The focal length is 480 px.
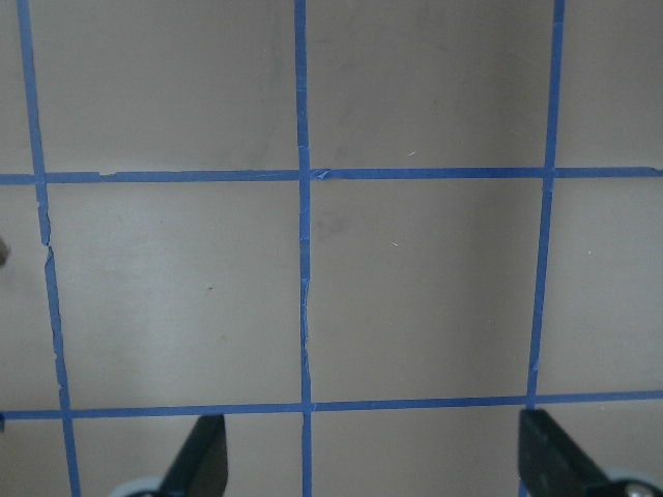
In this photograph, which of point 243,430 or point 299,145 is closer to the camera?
point 299,145

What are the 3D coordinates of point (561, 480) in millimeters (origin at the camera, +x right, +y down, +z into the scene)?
(56, 57, 118)

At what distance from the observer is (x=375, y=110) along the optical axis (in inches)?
17.55

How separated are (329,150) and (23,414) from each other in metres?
0.41

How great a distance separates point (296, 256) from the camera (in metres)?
0.47

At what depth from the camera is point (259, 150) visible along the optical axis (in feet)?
1.47

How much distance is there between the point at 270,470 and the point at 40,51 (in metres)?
0.46

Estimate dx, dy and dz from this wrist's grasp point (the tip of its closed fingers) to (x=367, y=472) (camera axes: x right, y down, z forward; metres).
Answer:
(0.025, 0.181, 0.355)

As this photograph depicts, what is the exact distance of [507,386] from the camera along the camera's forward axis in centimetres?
50.5

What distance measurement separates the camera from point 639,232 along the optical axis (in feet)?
1.58

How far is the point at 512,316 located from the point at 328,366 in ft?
0.64

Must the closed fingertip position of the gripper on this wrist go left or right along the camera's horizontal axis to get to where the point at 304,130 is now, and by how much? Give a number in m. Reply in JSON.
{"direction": "left", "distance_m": 0.039}

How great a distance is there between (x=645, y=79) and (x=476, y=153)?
0.573 ft

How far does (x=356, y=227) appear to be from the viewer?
1.526 ft

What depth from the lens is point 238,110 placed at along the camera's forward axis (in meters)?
0.44

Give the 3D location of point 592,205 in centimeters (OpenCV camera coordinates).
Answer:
(25.5, -4.4, 47.3)

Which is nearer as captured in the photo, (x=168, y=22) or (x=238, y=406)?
(x=168, y=22)

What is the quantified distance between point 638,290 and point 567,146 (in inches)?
6.68

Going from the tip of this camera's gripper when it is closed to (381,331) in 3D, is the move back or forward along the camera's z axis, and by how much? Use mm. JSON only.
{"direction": "forward", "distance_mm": 326}

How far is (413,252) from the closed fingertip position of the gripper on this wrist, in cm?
32.4

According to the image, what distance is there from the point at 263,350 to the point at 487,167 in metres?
0.28

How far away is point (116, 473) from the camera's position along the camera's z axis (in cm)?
50.0

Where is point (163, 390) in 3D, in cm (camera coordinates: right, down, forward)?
(-17.2, 14.3, 48.6)

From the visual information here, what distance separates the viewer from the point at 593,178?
46.8 cm
